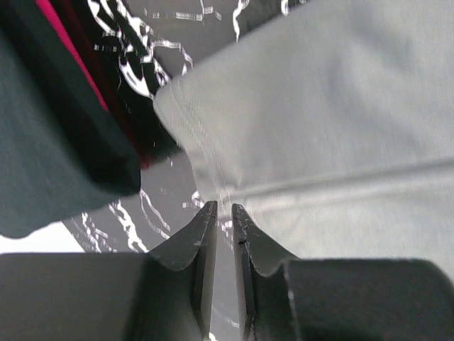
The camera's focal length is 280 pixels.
- lateral correction for the grey cloth located at column 319, row 127: Right.
- forward gripper travel left to the grey cloth located at column 319, row 127: 3 centimetres.
